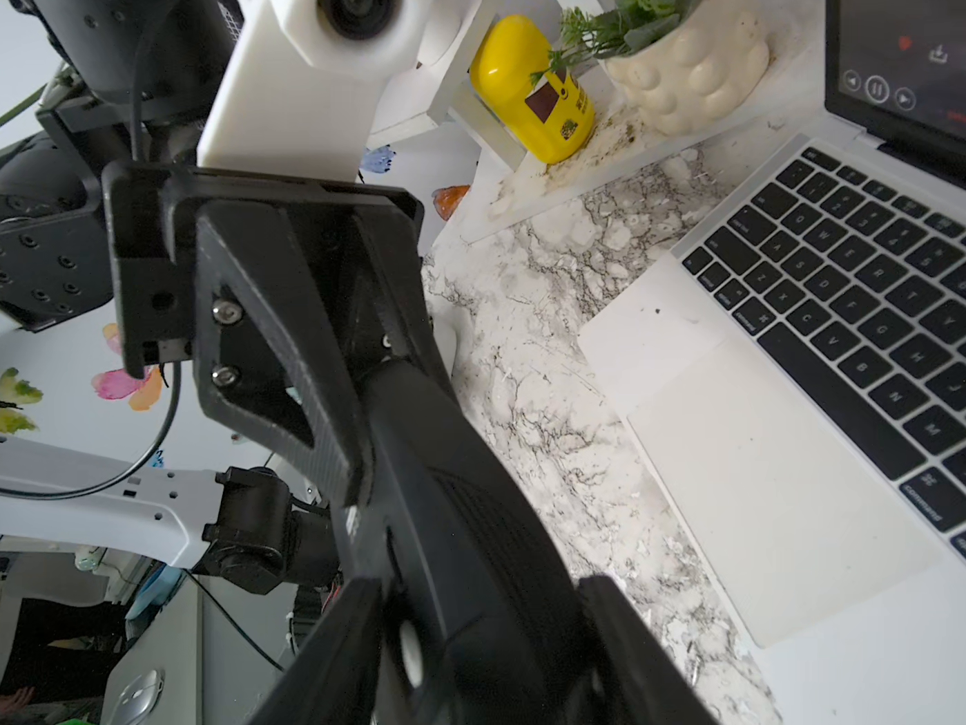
- the yellow container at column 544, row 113 offset left or right of the jaws: Right by 0.067 m
- Up or down in image to aim the jaws at the yellow container: Up
- jaws-to-cream plant pot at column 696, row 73 translation: Right by 0.154 m, then up by 0.100 m, then forward by 0.300 m
- the laptop left/right from fingers: Right by 0.199 m
